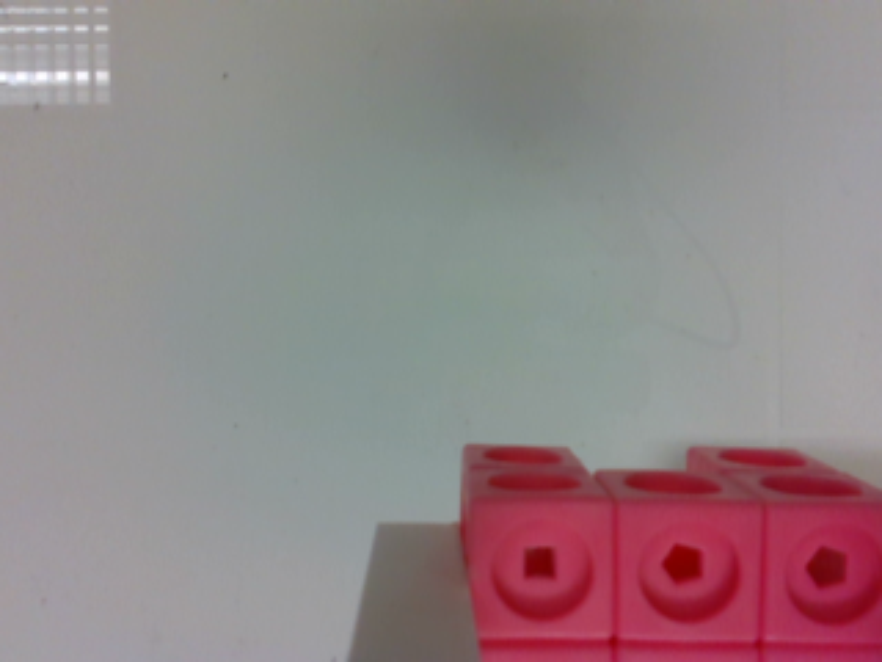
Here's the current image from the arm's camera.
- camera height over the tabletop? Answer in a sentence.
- The lens's height over the tabletop is 25.9 centimeters.
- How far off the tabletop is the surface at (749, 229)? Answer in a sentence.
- Relative to the tabletop, the height of the surface at (749, 229) is 0.0 centimeters.
